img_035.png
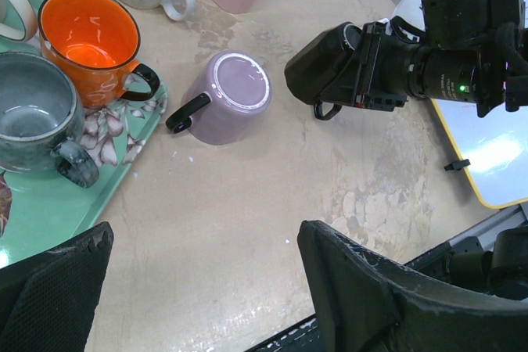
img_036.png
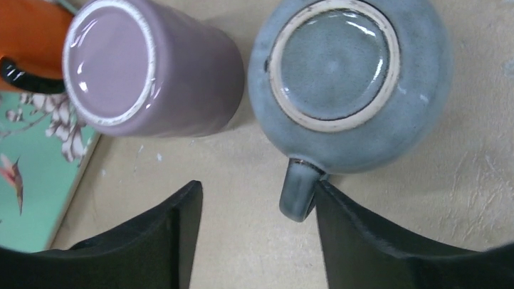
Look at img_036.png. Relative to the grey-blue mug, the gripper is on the left.
